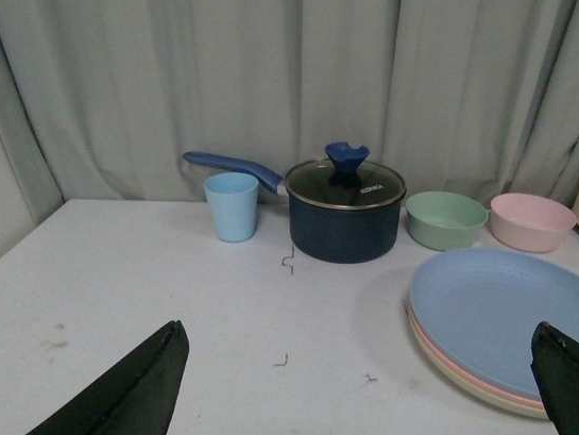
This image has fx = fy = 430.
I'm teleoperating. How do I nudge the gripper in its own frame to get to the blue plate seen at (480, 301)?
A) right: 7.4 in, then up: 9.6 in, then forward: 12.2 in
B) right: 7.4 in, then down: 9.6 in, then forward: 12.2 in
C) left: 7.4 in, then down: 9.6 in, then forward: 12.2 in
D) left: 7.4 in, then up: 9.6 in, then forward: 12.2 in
B) right: 7.4 in, then down: 9.6 in, then forward: 12.2 in
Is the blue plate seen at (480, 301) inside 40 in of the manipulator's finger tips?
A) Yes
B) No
A) Yes
